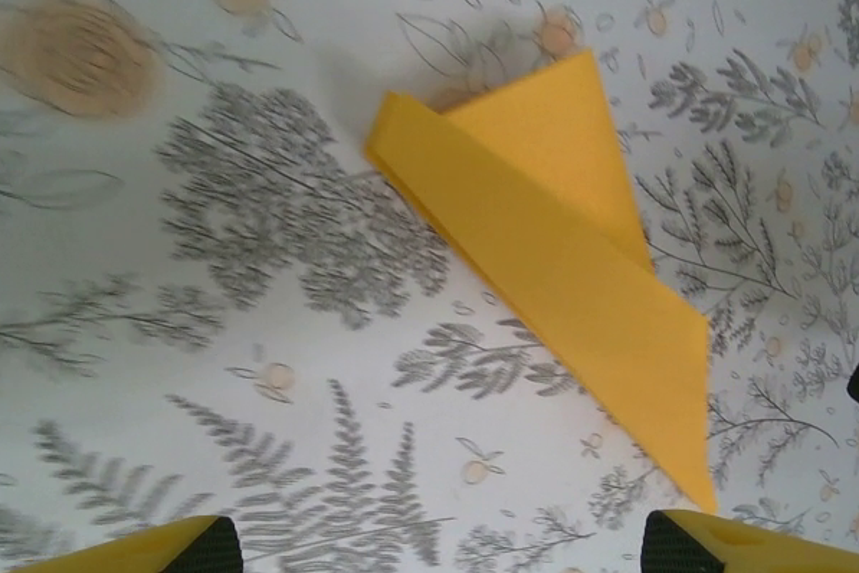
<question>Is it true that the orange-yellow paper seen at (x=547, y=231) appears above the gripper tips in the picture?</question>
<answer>Yes.</answer>
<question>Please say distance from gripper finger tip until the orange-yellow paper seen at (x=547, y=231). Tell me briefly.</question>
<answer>Something like 98 mm.</answer>
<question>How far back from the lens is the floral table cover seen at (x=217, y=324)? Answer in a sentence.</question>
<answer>I'd say 150 mm.</answer>
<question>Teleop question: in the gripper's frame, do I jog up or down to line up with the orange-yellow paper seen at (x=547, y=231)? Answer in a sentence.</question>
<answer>It's up in the gripper's frame.</answer>
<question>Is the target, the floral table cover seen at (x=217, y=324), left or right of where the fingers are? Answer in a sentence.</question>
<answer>The answer is left.</answer>
